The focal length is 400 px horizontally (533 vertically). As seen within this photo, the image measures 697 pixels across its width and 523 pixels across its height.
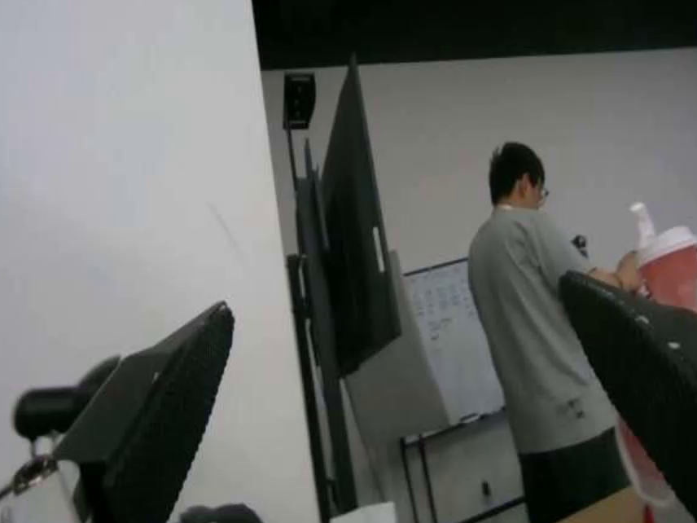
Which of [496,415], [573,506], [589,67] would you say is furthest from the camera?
[589,67]

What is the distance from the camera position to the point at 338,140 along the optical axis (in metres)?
1.107

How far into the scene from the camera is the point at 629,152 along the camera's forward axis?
3666mm

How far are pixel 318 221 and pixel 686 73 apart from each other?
4.940 m

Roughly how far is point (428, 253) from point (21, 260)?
2.577m

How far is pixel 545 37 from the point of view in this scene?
3.766m

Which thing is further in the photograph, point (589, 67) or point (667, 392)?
point (589, 67)

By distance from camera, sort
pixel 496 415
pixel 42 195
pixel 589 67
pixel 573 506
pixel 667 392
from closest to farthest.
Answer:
1. pixel 667 392
2. pixel 42 195
3. pixel 573 506
4. pixel 496 415
5. pixel 589 67

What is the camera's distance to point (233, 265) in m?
0.880

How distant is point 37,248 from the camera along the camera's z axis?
811 mm

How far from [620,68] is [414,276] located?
297.1 cm

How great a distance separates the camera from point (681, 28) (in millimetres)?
4121

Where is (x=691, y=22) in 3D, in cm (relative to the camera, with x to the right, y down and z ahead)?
(371.2, -194.3, 415.5)

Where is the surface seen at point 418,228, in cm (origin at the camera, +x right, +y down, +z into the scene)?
(55.4, -18.6, 308.6)

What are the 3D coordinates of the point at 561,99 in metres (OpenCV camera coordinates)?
(2.018, -1.144, 3.676)

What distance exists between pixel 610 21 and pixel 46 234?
4893 mm

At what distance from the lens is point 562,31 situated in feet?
12.530

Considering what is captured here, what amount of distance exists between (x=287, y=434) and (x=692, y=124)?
4.945 m

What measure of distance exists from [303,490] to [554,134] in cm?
359.9

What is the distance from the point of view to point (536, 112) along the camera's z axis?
358.5 centimetres

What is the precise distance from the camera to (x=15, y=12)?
90.4 centimetres

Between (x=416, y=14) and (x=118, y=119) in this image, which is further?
(x=416, y=14)
